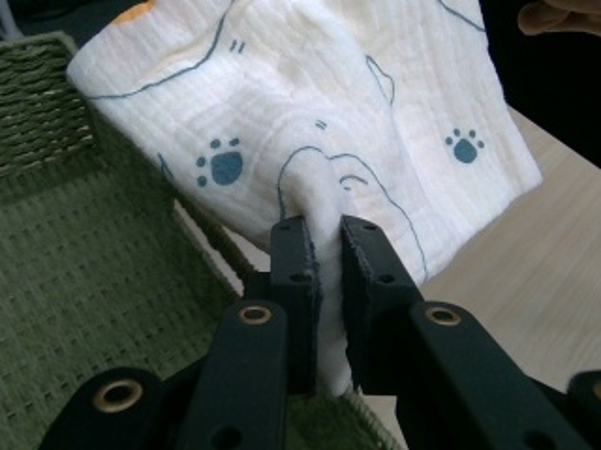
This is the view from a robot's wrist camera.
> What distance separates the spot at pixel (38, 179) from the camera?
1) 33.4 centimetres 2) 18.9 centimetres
1)
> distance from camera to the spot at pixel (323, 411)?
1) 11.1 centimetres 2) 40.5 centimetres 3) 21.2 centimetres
3)
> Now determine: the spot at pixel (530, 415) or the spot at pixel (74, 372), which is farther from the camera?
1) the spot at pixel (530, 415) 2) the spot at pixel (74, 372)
2)
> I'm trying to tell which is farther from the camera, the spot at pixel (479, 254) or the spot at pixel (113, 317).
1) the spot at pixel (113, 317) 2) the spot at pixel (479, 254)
2)
